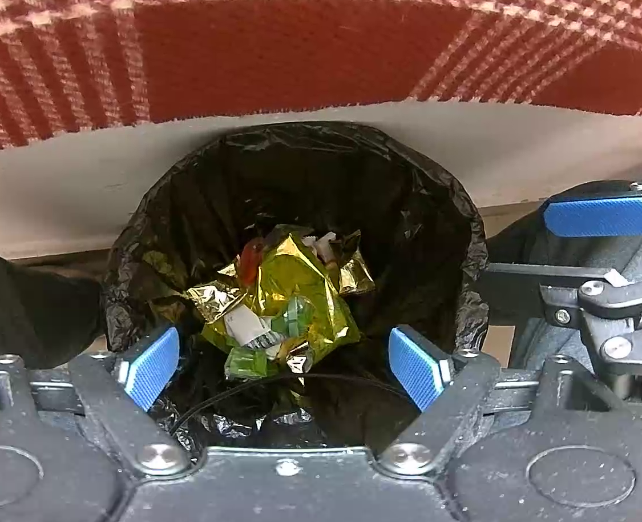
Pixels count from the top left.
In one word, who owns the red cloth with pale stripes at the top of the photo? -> Unknown
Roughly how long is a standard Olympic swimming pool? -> 50 metres
Check if the spot at pixel (x=392, y=3) is closer to camera than the spot at pixel (x=265, y=159). -> yes
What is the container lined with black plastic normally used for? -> Holding rubbish
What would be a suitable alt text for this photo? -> A gripper with blue pads is held over a black-lined bin containing shiny, crumpled wrappers.
